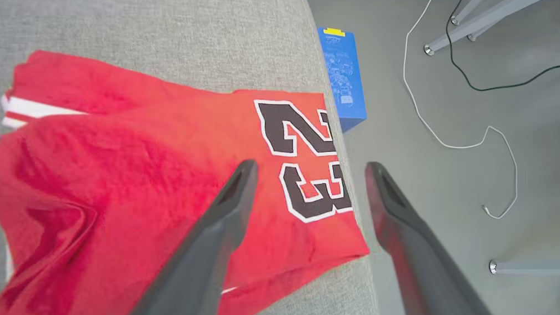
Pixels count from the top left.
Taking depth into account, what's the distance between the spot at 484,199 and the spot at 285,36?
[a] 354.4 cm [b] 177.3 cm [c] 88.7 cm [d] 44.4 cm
[c]
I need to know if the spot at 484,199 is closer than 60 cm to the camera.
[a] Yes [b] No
[b]
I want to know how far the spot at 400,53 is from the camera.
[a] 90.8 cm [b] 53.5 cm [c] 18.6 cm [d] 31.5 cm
[a]
